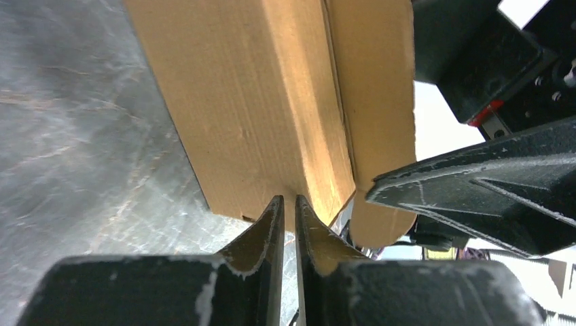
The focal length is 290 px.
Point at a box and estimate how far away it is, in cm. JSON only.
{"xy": [238, 53], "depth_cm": 12.6}
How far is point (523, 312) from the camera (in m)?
0.031
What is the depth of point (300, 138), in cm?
13.4
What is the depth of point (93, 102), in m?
0.145
